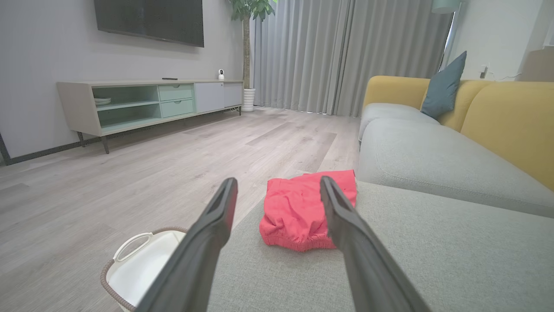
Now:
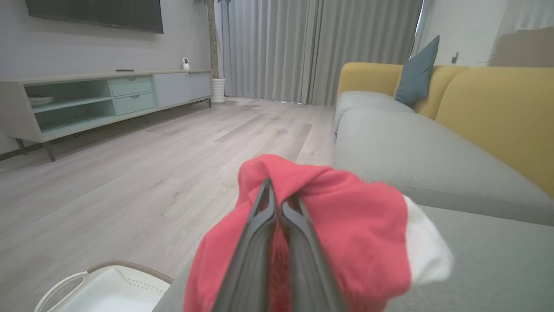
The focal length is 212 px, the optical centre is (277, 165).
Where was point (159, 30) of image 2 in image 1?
[200, 44]
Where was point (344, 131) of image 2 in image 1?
[368, 138]
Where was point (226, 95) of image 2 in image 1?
[254, 104]
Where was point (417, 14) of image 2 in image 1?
[446, 31]
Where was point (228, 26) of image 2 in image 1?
[260, 41]
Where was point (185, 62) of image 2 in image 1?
[220, 73]
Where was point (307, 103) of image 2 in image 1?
[332, 114]
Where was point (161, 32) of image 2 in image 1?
[201, 46]
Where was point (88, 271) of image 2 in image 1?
[153, 232]
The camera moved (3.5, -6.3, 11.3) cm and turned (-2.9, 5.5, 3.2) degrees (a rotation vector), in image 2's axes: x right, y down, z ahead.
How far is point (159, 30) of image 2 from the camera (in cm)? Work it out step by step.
Same point in image 1: (200, 44)
Lens distortion: small
With the camera's turn undone = (200, 44) rotated by (2.9, -5.5, -3.2) degrees = (166, 29)
Parallax in x = 166 - 159 = 7 px, too small to triangulate
Estimated depth: about 225.4 cm
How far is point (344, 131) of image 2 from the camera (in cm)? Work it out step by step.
Same point in image 1: (368, 138)
Lens distortion: small
With the camera's turn undone = (368, 138) rotated by (2.9, -5.5, -3.2) degrees = (344, 124)
Parallax in y = 124 - 131 = -7 px, too small to triangulate
Estimated depth: about 112.5 cm
